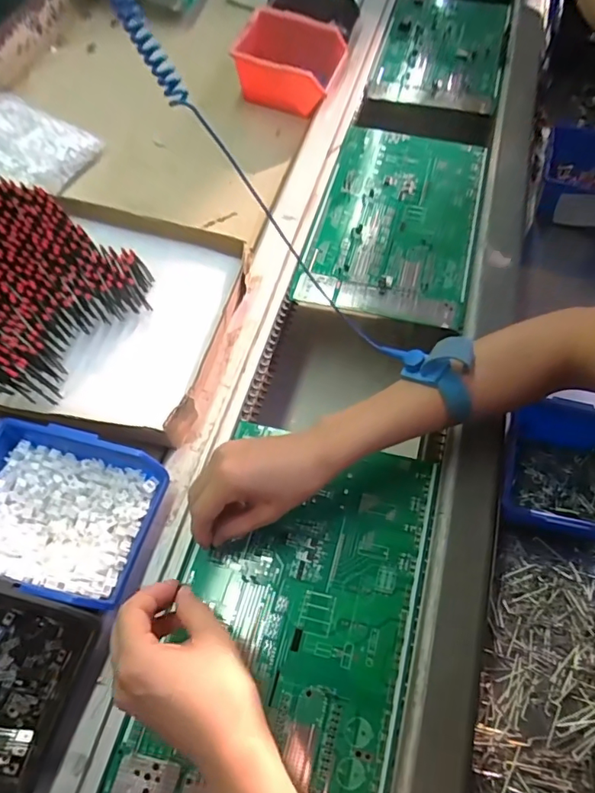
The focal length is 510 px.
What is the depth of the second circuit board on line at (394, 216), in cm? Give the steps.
Edges: (408, 135), (378, 317)
Real size ≈ 21.6 cm
Apparent size = √((408 − 378)² + (317 − 135)²) = 184 px
Depth = focal length × real size ÷ apparent size = 510 × 21.6 ÷ 184 = 59.9 cm
